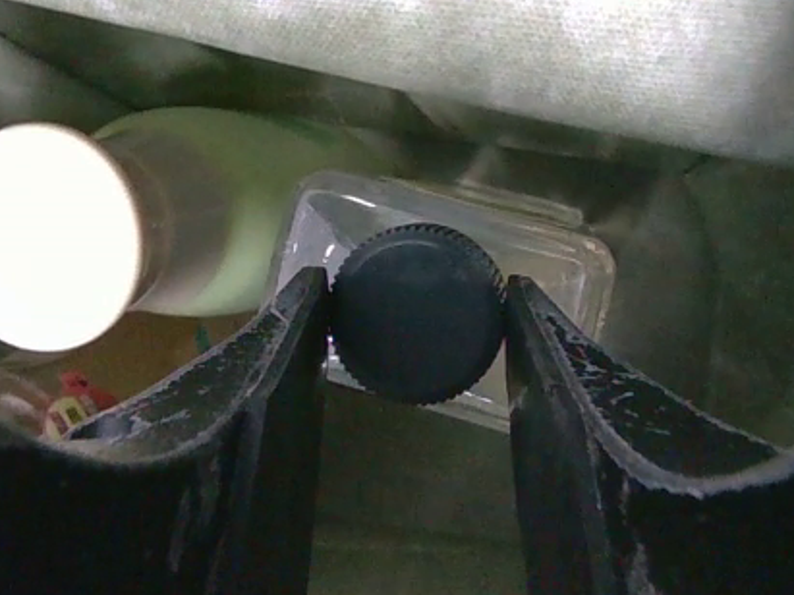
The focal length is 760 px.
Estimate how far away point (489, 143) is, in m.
0.303
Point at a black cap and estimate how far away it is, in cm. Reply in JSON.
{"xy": [418, 290], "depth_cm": 13.4}
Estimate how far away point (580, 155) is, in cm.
30.1
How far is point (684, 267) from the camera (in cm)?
29.5
